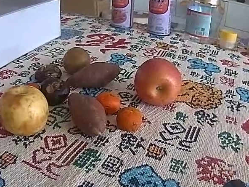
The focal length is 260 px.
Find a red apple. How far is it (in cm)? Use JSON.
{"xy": [158, 81], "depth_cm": 34.1}
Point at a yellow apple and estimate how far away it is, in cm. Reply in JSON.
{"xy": [22, 109], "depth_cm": 27.9}
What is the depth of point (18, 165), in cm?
26.3
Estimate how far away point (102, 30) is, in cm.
69.6
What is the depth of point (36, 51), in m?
0.554
